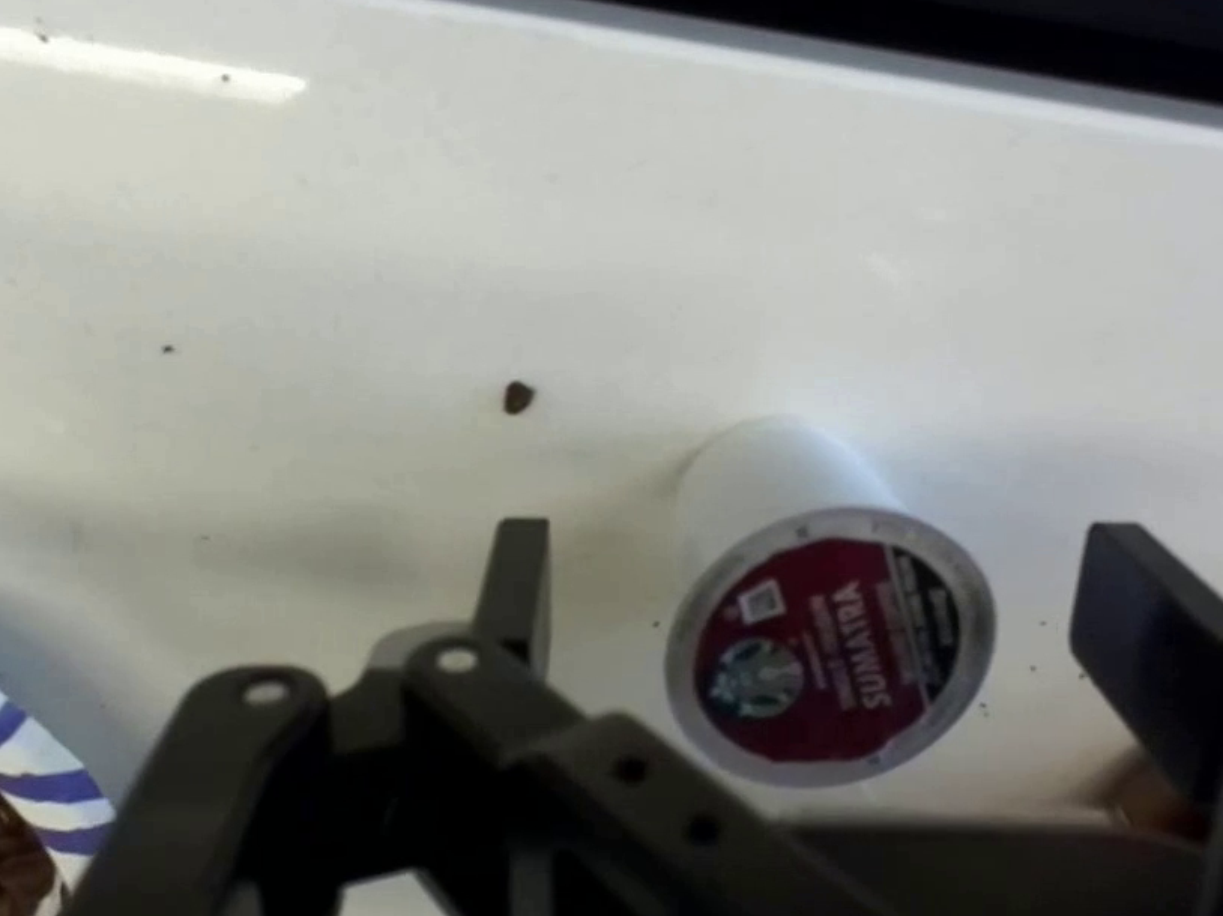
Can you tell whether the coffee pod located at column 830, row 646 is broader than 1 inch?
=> Yes
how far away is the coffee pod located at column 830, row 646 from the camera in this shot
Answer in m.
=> About 0.162 metres from the camera.
